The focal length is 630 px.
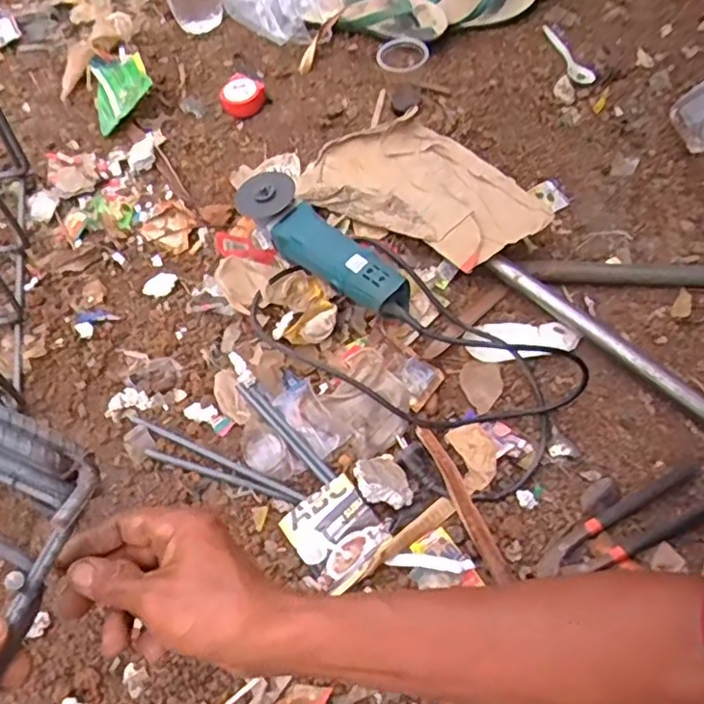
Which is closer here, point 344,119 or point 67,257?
point 67,257

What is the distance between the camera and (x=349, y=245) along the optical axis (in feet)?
2.463

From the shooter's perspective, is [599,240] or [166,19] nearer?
[599,240]

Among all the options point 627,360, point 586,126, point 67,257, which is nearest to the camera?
point 627,360

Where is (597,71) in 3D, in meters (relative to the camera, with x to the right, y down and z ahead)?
(0.383, -0.437, 0.989)

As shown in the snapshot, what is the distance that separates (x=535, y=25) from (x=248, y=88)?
1.589 ft

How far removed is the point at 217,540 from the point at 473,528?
35.0cm

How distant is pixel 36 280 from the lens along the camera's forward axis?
79.5cm

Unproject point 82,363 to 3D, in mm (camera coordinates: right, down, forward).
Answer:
(-315, 13, 740)

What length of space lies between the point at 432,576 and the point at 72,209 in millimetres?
670

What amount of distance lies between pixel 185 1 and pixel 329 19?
0.239 m

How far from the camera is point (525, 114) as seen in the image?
37.96 inches

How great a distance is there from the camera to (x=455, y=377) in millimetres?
729

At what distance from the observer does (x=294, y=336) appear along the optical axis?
757mm

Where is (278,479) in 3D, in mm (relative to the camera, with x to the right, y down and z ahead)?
(-78, 135, 669)

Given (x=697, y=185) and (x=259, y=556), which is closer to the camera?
(x=259, y=556)

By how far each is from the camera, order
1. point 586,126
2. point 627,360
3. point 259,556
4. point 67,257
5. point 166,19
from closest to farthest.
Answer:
point 259,556
point 627,360
point 67,257
point 586,126
point 166,19

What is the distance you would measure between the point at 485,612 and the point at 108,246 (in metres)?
0.686

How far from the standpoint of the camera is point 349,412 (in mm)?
685

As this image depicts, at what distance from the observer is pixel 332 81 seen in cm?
100.0

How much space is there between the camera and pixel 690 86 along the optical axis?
3.084 feet

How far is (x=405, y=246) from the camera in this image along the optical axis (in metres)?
0.813

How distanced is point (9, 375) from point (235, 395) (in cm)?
26.2
